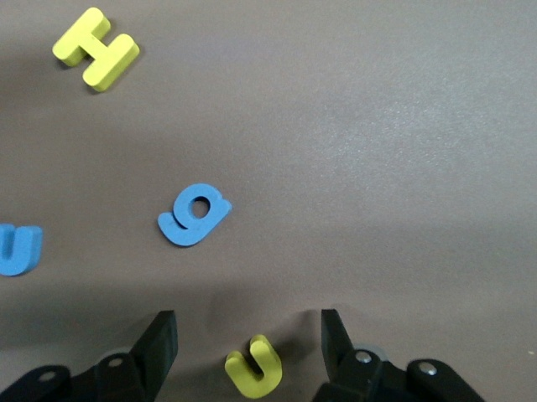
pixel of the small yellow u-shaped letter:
(270,370)
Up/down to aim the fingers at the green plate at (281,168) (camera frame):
green plate not found
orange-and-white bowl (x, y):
no orange-and-white bowl in view
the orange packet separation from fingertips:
not in this picture
